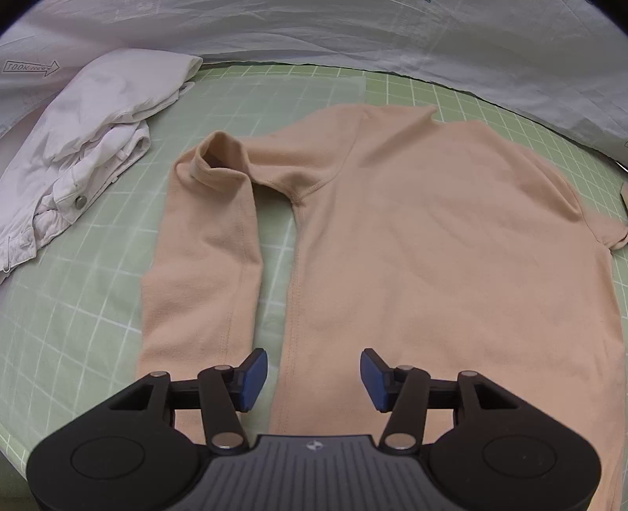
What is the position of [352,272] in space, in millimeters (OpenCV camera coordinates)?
(30, -11, 223)

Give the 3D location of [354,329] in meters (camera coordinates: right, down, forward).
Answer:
(0.029, 0.030, 0.205)

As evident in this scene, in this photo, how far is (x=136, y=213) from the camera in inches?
10.06

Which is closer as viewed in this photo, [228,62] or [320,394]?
[320,394]

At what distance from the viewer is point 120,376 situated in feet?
0.622

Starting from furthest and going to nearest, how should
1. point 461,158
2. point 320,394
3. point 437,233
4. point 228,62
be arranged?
point 228,62 > point 461,158 > point 437,233 > point 320,394

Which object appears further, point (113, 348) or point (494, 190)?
point (494, 190)

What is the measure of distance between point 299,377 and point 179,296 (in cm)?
10.5

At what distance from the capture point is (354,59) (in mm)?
373

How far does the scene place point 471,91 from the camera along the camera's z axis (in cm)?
35.0

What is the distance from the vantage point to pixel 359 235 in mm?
236

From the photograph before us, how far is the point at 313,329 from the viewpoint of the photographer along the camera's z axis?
0.205 m

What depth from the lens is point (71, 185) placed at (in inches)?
8.98

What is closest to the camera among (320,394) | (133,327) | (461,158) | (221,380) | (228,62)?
(221,380)

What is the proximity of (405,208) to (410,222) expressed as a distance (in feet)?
0.052

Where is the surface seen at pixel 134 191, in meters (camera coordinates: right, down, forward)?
(-0.199, -0.106, 0.269)

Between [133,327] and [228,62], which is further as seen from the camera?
[228,62]

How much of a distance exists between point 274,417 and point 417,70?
0.516 meters

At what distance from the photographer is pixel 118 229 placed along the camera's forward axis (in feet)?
0.814

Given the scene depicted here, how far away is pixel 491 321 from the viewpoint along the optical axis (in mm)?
200

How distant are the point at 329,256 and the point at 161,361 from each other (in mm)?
150

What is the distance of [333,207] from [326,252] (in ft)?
0.150

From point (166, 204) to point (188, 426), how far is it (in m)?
0.204
